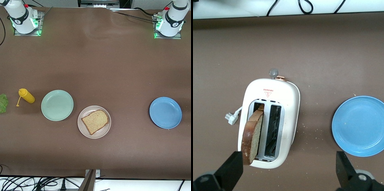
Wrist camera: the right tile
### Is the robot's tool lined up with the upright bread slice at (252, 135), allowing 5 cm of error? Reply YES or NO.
NO.

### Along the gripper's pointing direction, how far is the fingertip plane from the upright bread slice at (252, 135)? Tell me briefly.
Estimated 14.2 cm.

